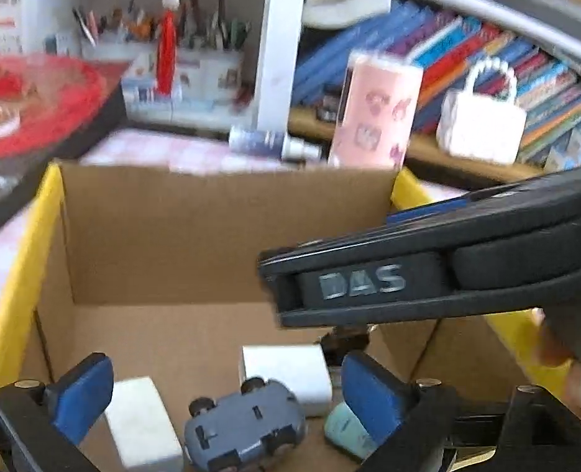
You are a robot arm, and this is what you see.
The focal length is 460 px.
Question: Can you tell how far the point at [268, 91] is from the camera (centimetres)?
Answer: 57.7 centimetres from the camera.

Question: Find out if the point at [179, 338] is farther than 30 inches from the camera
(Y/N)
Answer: N

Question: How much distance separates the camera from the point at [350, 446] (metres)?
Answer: The depth is 0.246 metres.

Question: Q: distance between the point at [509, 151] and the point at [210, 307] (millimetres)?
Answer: ~496 millimetres

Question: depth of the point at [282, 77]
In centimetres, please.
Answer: Looks like 57.0 centimetres.

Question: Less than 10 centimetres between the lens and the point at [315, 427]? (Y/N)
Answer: N

